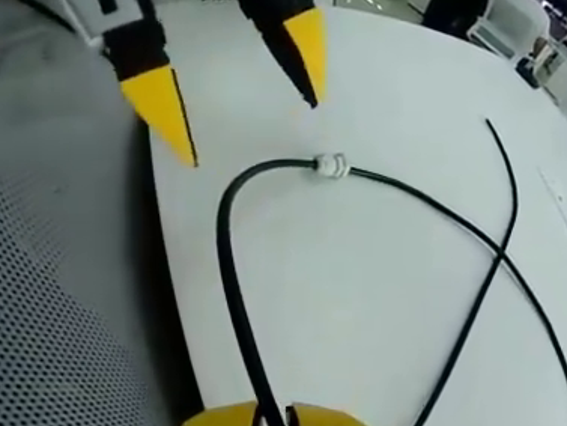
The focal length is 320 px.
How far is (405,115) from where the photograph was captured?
0.373 meters

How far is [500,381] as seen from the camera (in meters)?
0.208

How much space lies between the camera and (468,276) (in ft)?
0.852

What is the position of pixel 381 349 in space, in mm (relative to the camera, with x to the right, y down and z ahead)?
(72, 97, 206)

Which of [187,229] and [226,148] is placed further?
[226,148]

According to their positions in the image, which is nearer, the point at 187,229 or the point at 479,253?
the point at 187,229

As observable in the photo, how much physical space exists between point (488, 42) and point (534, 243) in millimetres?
2877

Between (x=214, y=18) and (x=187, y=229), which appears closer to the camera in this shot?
(x=187, y=229)

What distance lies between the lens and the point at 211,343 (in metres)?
0.186

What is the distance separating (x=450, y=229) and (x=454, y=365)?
0.435 ft

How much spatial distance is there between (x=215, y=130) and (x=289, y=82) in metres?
0.123

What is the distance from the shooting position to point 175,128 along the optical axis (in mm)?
121

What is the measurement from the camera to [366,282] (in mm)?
234

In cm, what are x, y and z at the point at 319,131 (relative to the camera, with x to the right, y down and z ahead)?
(3.6, -8.3, 31.4)

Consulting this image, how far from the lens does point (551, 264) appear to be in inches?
12.06

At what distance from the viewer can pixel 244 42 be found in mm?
393

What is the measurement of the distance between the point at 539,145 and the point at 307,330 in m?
0.619

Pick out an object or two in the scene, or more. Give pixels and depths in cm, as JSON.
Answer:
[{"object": "gland", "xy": [328, 169], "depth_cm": 27.9}]
